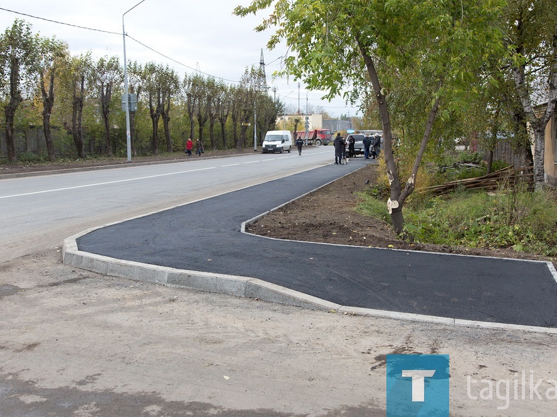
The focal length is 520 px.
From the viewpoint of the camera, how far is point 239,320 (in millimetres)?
5051

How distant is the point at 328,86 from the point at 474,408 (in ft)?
17.4

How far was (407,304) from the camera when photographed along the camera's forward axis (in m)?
5.33

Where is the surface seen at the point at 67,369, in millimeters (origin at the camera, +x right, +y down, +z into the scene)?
(-1604, 1228, 3963)

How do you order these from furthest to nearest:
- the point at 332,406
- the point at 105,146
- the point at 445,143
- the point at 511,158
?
the point at 105,146
the point at 511,158
the point at 445,143
the point at 332,406

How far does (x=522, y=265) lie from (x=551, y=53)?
9453 millimetres

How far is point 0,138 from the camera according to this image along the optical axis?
2881 cm

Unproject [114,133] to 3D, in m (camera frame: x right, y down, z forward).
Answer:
(-12.89, -5.90, 40.89)

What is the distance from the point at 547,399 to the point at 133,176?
19977mm

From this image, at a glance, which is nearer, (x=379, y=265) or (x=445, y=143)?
(x=379, y=265)

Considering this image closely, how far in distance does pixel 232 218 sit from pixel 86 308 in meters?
5.12

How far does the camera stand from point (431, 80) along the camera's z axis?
8551 millimetres

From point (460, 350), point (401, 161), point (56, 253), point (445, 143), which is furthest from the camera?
point (401, 161)

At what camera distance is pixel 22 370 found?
3940 millimetres

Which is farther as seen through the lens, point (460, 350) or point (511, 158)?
point (511, 158)

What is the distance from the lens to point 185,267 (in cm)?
649

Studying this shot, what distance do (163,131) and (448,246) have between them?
4292 centimetres

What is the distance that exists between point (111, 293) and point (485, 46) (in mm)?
6455

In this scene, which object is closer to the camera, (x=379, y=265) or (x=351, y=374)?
(x=351, y=374)

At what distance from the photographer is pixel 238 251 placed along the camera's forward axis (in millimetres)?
7264

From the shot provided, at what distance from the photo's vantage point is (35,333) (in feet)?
15.4

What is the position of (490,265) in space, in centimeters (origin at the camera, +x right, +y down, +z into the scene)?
(274, 73, 657)

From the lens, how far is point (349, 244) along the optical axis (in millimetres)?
7806
